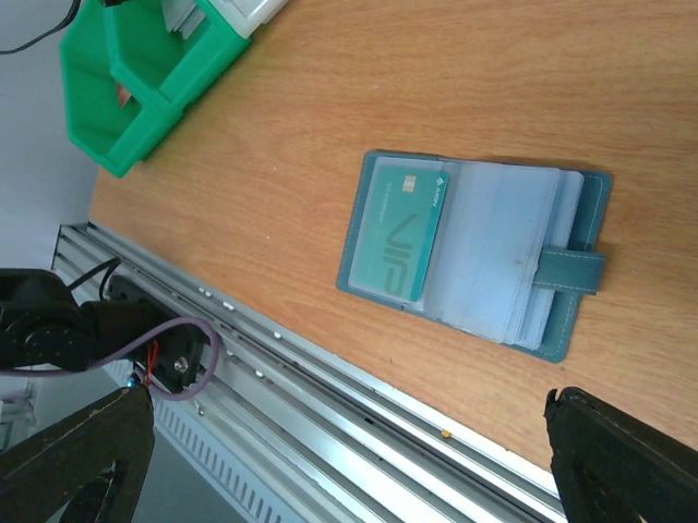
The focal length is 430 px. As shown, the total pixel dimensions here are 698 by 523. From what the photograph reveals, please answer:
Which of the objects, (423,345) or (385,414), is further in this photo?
(385,414)

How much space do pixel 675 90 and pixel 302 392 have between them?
0.988 ft

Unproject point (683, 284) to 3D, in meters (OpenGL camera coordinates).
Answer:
(0.158, -0.012, -0.199)

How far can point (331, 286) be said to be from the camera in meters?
0.328

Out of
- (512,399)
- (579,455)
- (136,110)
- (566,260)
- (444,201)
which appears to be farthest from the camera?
(136,110)

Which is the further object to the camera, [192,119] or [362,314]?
[192,119]

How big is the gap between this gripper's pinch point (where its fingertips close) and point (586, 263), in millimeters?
167

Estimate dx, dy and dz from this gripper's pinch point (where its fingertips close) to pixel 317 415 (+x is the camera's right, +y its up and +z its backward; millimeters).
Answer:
(-22, -88, -237)

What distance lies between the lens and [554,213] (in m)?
0.220

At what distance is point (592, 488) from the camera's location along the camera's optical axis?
3.15 inches

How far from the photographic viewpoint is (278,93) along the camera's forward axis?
38.3 centimetres

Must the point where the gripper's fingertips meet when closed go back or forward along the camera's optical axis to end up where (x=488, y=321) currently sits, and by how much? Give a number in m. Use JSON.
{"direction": "forward", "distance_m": 0.136}

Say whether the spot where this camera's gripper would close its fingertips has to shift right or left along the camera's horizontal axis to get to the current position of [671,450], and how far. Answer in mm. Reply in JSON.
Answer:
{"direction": "right", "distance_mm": 47}

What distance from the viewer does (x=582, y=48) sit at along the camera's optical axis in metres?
0.234

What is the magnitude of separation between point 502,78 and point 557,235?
0.352ft

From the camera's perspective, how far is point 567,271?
8.38 inches

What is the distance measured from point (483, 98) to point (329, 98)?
130 mm

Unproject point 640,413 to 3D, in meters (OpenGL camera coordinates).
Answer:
(0.143, -0.075, -0.205)

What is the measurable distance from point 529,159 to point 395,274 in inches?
4.21

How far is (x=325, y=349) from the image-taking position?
327 millimetres

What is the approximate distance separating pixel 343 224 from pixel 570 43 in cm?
18.3

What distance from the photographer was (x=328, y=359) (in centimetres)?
32.6

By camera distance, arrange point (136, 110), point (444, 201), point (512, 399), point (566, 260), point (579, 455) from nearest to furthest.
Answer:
point (579, 455) → point (566, 260) → point (512, 399) → point (444, 201) → point (136, 110)

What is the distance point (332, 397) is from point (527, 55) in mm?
267

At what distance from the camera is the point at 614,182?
219 millimetres

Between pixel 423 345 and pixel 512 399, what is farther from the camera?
pixel 423 345

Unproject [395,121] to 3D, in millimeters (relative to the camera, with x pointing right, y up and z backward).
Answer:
(35, 98, -305)
